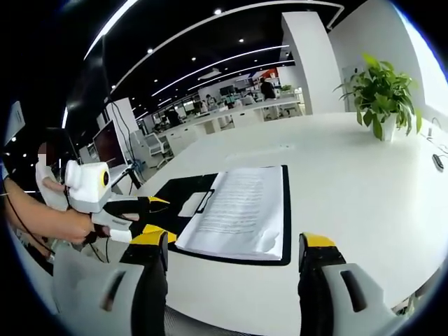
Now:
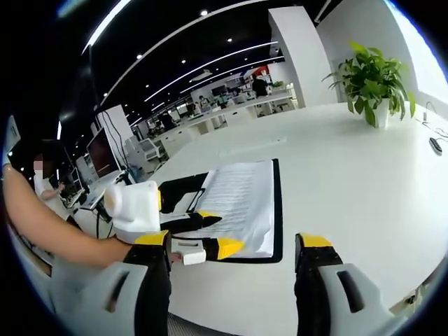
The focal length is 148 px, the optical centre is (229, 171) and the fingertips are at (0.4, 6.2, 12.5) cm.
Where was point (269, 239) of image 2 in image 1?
[278, 243]
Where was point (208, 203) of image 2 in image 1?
[217, 204]
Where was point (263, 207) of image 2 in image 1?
[273, 211]
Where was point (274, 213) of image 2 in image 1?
[283, 218]
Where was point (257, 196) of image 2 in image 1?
[267, 200]
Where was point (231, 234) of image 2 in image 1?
[241, 237]
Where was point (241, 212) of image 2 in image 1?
[251, 215]
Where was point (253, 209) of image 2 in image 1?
[263, 213]
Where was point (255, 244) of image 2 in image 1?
[265, 247]
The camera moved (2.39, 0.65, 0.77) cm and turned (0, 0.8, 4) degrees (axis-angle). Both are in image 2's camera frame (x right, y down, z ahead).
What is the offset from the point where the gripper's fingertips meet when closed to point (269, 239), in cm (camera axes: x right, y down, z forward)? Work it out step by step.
Same point in image 1: (278, 243)
Lens distortion: too large to triangulate
Depth by eye ≈ 20.9 cm
Right of the camera ≈ 6.3 cm
Down from the camera ≈ 10.8 cm
From the fingertips = (right, down, depth) - fingertips = (6.3, 10.8, 20.9) - (0.4, 6.2, 12.5) = (5.9, 4.6, 8.4) cm
Would the fingertips close on that exact spot? no
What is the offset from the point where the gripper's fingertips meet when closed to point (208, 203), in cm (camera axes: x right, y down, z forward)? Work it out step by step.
Same point in image 1: (217, 204)
Lens distortion: small
Corrected for the turn = (217, 204) rotated by (0, -0.8, -4) degrees = (217, 205)
Parallax in x = 217 - 208 = 9 px, too small to triangulate
Depth by eye ≈ 34.7 cm
Right of the camera ≈ -5.2 cm
Down from the camera ≈ 7.7 cm
From the fingertips = (right, down, depth) - fingertips = (-5.2, 7.7, 34.7) - (0.4, 6.2, 12.5) = (-5.6, 1.5, 22.2) cm
Would the fingertips close on that exact spot? no
